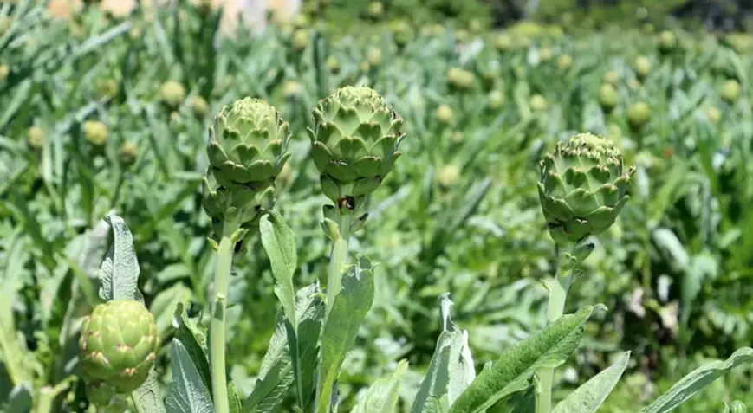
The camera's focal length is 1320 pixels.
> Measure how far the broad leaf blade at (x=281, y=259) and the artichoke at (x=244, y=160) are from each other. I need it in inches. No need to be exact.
roughly 5 inches
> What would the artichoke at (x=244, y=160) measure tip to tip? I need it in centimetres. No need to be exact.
Around 11 centimetres long.
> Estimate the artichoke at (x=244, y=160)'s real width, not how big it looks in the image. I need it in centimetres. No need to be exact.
Roughly 7 centimetres.
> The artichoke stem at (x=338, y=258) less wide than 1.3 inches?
yes
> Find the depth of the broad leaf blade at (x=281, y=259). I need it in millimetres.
1272 millimetres.
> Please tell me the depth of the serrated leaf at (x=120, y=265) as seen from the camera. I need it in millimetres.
Roughly 1264 millimetres.
